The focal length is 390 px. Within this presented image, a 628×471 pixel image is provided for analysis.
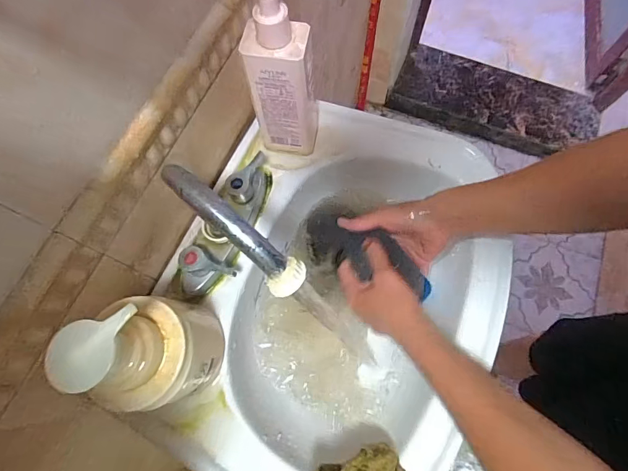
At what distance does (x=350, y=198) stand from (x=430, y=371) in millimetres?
277

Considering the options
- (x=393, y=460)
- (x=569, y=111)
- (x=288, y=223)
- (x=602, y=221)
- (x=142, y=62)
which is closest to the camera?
(x=142, y=62)

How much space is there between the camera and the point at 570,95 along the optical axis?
1297 mm

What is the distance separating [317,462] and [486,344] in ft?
0.737

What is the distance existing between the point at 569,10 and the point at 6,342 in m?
1.893

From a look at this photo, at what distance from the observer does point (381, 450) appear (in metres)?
0.427

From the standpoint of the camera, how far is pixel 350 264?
0.479 metres

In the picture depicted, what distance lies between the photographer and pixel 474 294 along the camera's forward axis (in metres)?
0.458

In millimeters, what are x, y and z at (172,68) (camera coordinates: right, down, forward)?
(-129, -154, 352)

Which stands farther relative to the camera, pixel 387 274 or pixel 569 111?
pixel 569 111

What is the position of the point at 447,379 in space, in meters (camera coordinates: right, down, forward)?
(0.120, 0.127, 0.360)

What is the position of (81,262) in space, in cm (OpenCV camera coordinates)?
(-19.7, 2.1, 34.4)

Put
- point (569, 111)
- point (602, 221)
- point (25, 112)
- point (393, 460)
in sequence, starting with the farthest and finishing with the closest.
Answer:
point (569, 111), point (393, 460), point (602, 221), point (25, 112)

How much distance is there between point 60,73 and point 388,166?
15.62 inches

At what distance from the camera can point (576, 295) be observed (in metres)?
1.162

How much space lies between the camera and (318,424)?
50.7cm

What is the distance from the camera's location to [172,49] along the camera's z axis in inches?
13.63

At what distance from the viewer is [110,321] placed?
0.953 feet

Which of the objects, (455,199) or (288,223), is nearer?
(455,199)

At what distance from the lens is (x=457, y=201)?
437 mm

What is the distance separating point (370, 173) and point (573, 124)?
1.095 meters

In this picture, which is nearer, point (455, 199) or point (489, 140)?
point (455, 199)

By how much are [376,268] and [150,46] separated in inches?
12.21
